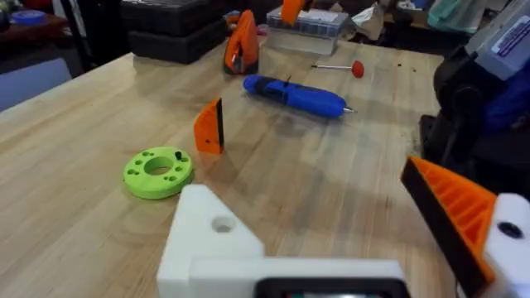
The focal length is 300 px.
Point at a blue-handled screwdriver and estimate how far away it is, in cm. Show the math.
Location: (311, 99)
Opposite edges: (244, 79), (353, 112)
Size in pixels = sqrt((353 - 244)^2 + (112 - 79)^2) = 114 px
Actual size: about 22.3 cm
Distance from the camera = focal length * actual size / size in pixels = 300 * 22.3 / 114 = 58.7 cm
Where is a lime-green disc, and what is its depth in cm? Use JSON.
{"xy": [159, 170], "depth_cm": 42.2}
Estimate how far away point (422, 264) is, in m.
0.323
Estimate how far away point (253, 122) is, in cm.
53.5
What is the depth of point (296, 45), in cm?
82.2
